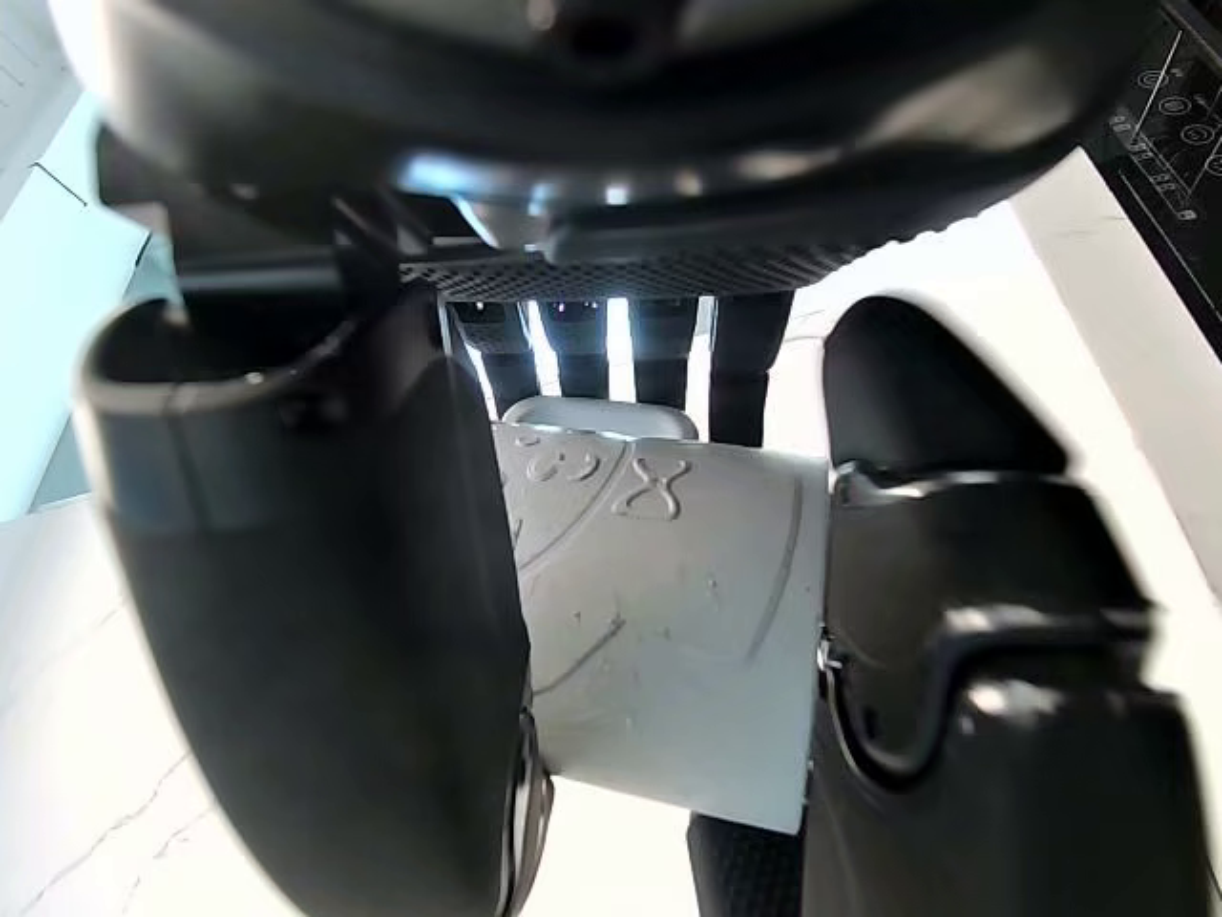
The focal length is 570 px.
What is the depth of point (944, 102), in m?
0.04
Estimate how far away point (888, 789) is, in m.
0.05
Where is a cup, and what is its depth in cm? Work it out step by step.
Location: (650, 614)
Endpoints: (633, 794), (666, 438)
Size in pixels = √((666 - 633)² + (794 - 438)²) = 358 px
Physical size ≈ 5.7 cm
Depth = focal length · physical size / size in pixels = 570 · 5.7 / 358 = 9.1 cm
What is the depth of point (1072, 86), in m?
0.05
